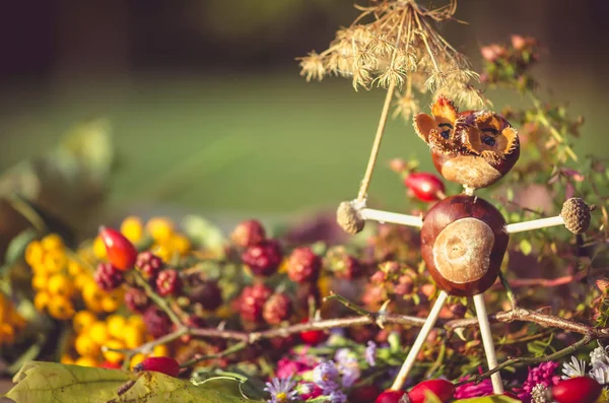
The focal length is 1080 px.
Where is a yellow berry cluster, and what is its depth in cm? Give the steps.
Pixel: (108, 338)
Edges: (71, 340), (166, 346)
Apparent size = sqrt((166 - 71)^2 + (346 - 340)^2) = 95 px
Physical size ≈ 4.2 cm
Depth = focal length * physical size / apparent size = 1080 * 4.2 / 95 = 47.7 cm
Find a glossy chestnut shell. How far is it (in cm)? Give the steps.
Pixel: (464, 244)
Edges: (462, 195), (465, 295)
Apparent size = sqrt((465 - 462)^2 + (295 - 195)^2) = 100 px
Physical size ≈ 3.4 cm
Depth = focal length * physical size / apparent size = 1080 * 3.4 / 100 = 36.7 cm
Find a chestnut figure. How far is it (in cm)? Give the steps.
Pixel: (463, 216)
Edges: (400, 389), (475, 111)
Apparent size = sqrt((475 - 400)^2 + (389 - 111)^2) = 288 px
Physical size ≈ 9.7 cm
Depth = focal length * physical size / apparent size = 1080 * 9.7 / 288 = 36.4 cm
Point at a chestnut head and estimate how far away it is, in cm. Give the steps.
Pixel: (468, 143)
Edges: (415, 117), (513, 165)
Apparent size = sqrt((513 - 415)^2 + (165 - 117)^2) = 109 px
Physical size ≈ 3.7 cm
Depth = focal length * physical size / apparent size = 1080 * 3.7 / 109 = 36.7 cm
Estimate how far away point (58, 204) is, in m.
0.579
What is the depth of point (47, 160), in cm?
59.1
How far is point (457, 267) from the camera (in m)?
0.361
